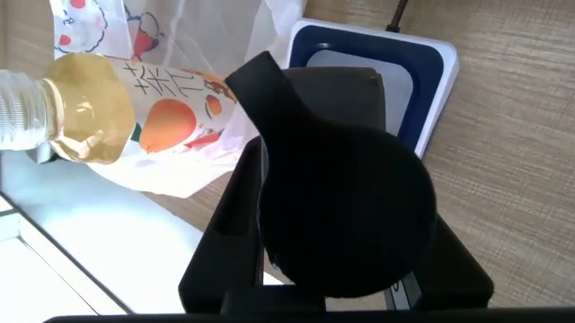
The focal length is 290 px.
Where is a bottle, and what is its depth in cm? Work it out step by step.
Pixel: (114, 109)
Edges: (106, 163), (121, 60)
Size in pixels = sqrt((121 - 106)^2 + (163 - 60)^2) = 104 px
True size ≈ 6.5 cm
Distance from the camera = focal length * true size / size in pixels = 290 * 6.5 / 104 = 18.1 cm
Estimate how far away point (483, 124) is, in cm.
19.0
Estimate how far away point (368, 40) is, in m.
0.158
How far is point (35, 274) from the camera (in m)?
1.911
